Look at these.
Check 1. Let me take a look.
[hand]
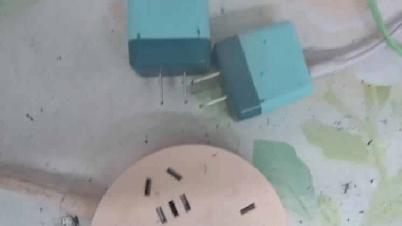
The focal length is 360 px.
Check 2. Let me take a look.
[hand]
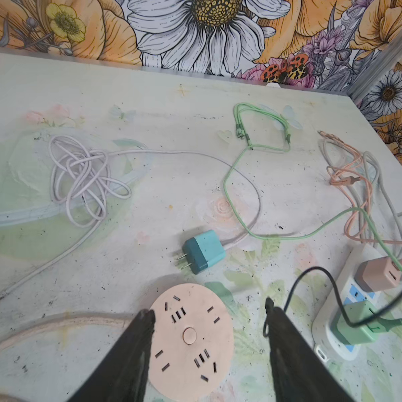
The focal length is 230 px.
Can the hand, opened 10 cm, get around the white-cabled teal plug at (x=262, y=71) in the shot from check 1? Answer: Yep
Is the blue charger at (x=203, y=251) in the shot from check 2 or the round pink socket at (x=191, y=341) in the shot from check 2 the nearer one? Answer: The round pink socket
